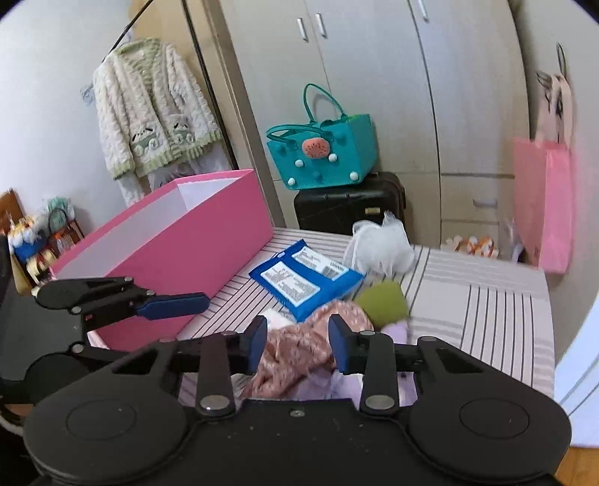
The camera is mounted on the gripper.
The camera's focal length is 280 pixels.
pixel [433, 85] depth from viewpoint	0.685 m.
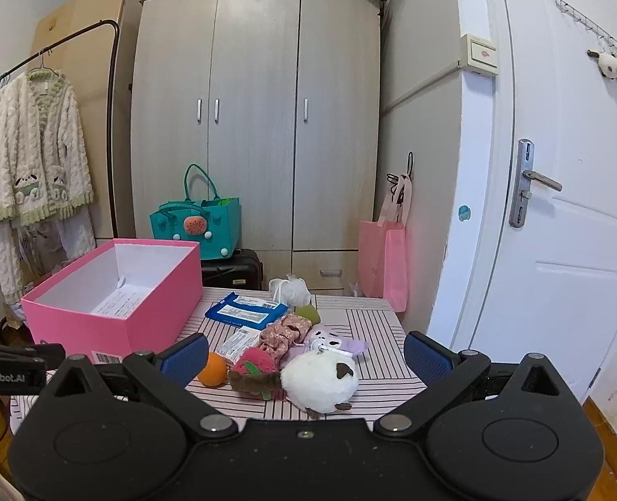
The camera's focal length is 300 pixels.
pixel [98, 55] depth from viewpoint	0.948 m.
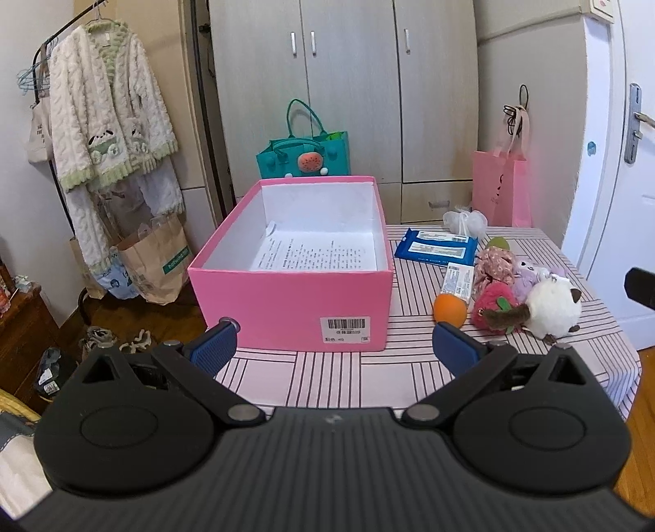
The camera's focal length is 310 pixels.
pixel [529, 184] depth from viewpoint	0.771 m.
